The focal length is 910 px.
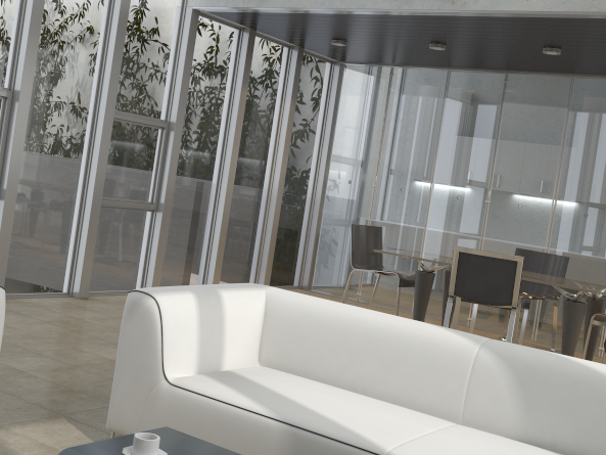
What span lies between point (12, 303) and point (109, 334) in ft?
3.60

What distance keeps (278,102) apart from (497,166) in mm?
2407

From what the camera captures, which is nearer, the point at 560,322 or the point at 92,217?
the point at 92,217

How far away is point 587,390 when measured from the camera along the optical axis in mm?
3520

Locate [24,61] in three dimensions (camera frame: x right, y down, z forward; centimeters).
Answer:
(-212, -125, 673)

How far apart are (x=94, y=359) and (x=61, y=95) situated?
2653mm

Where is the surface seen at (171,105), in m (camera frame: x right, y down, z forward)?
(-1.22, -1.13, 8.31)

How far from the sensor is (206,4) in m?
8.14

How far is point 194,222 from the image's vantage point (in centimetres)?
892

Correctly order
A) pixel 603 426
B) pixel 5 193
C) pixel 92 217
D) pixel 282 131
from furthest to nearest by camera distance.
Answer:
pixel 282 131 > pixel 92 217 > pixel 5 193 > pixel 603 426

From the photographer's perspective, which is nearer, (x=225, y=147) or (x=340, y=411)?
(x=340, y=411)

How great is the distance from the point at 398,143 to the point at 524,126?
1.43 metres

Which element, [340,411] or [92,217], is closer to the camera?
[340,411]

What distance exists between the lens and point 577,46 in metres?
7.62

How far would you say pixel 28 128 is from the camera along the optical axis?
7.00m

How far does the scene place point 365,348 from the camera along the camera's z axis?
400 cm

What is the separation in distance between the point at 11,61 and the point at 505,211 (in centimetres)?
519

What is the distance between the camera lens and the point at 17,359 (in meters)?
5.18

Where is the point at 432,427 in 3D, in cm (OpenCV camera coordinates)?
(50, 77, 356)

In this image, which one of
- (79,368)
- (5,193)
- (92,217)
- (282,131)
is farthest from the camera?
(282,131)

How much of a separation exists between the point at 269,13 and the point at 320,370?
4.71 metres

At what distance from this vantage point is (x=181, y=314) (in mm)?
3829

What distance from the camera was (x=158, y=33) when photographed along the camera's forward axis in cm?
808
